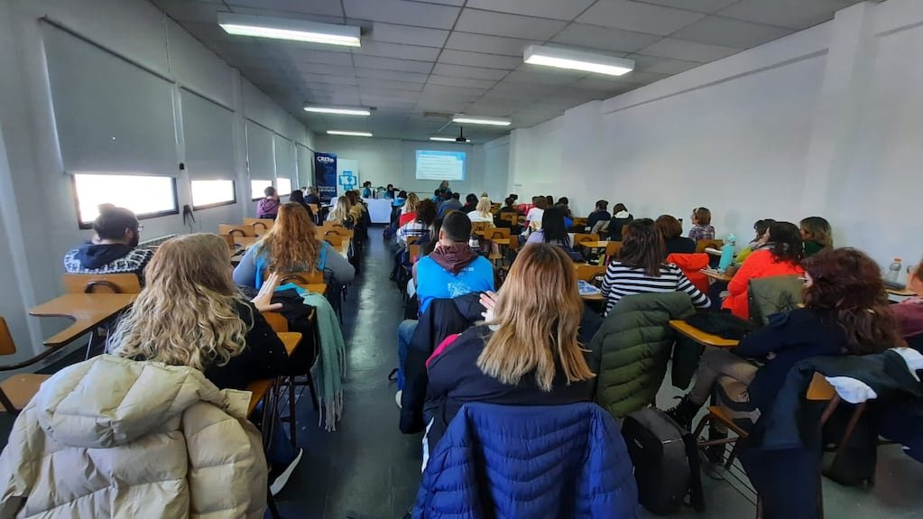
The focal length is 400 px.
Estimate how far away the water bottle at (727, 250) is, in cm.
392.6
